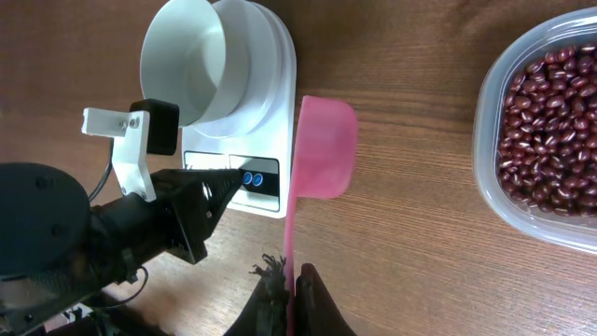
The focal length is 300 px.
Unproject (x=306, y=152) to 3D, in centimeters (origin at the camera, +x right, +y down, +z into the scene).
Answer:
(0.4, -0.6, 11.6)

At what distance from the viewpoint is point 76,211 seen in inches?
6.14

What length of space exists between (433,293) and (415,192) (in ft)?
0.279

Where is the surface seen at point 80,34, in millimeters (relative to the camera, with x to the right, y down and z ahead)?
(-391, -242, 544)

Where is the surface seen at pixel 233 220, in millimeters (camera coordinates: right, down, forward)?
(-75, 64, 364)

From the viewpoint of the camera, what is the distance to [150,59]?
30.8cm

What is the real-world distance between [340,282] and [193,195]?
16.3cm

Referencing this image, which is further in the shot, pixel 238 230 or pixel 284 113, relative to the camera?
pixel 238 230

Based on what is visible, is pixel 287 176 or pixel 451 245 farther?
pixel 287 176

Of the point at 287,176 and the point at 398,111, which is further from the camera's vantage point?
the point at 287,176

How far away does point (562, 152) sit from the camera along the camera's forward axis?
164 mm

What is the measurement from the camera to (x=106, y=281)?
8.31 inches

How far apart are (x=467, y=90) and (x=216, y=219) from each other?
0.799ft

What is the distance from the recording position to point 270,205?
12.41 inches

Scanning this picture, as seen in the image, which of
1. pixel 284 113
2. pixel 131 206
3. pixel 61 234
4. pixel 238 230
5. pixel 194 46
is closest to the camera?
pixel 61 234

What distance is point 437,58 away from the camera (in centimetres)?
24.4

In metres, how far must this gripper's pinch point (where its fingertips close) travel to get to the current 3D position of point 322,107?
0.062

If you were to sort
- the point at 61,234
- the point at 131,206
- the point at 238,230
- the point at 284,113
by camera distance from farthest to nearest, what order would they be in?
the point at 238,230
the point at 284,113
the point at 131,206
the point at 61,234

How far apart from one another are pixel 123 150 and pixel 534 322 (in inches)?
13.13

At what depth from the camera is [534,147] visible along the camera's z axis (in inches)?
6.68

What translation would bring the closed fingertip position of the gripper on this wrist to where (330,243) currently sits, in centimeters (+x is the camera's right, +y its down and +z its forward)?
(3.4, 4.0, 20.4)

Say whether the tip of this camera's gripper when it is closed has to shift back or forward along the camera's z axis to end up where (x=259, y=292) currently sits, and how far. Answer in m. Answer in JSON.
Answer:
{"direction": "back", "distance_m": 0.023}

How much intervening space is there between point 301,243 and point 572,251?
21.4 cm

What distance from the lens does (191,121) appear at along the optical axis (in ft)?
0.932

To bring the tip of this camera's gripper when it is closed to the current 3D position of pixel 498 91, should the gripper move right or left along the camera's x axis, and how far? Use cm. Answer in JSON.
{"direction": "right", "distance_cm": 11.1}

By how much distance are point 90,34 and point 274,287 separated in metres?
0.631

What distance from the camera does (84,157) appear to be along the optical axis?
0.549 meters
